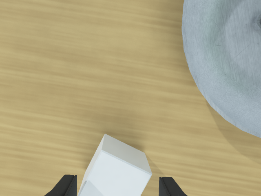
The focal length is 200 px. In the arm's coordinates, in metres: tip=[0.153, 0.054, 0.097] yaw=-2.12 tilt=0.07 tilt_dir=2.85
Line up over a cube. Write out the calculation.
Cube: pixel (115, 170)
Where the gripper would land: (118, 179)
Offset right in the picture ≈ -0.001 m
Offset up in the picture ≈ 0.008 m
Picture right, in the arm's axes = (cos(yaw), sin(yaw)) = (cos(-2.12), sin(-2.12)) = (-0.522, -0.853)
Picture up, in the arm's axes = (-sin(yaw), cos(yaw)) = (0.853, -0.522)
Move = offset right × picture right + offset up × picture up = -0.001 × (-0.522, -0.853) + 0.008 × (0.853, -0.522) = (0.007, -0.003) m
New position = tip + move = (0.153, 0.054) + (0.007, -0.003) = (0.160, 0.051) m
Length of the move = √(0.007² + (-0.003)²) = 0.008 m
Lined up to begin with (within 0.02 m)? 0.008 < 0.02, so yes
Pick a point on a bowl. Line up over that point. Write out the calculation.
Bowl: pixel (242, 62)
Where the gripper would land: (118, 179)
Offset right in the picture ≈ 0.119 m
Offset up in the picture ≈ 0.099 m
Picture right, in the arm's axes = (cos(yaw), sin(yaw)) = (cos(-2.12), sin(-2.12)) = (-0.522, -0.853)
Picture up, in the arm's axes = (-sin(yaw), cos(yaw)) = (0.853, -0.522)
Move = offset right × picture right + offset up × picture up = 0.119 × (-0.522, -0.853) + 0.099 × (0.853, -0.522) = (0.022, -0.153) m
New position = tip + move = (0.153, 0.054) + (0.022, -0.153) = (0.175, -0.099) m
Length of the move = √(0.022² + (-0.153)²) = 0.155 m
Lined up to begin with (within 0.02 m)? 0.155 ≥ 0.02, so no
